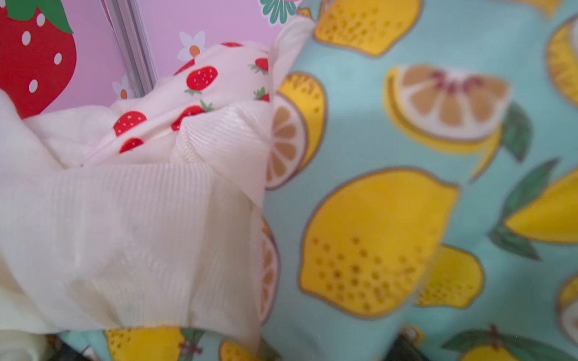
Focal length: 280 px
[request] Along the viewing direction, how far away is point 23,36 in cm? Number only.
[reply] 26.3
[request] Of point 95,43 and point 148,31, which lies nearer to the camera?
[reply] point 95,43
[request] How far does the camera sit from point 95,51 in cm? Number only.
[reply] 35.4
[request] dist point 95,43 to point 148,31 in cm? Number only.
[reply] 8.2
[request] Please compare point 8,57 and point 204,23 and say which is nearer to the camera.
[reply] point 8,57
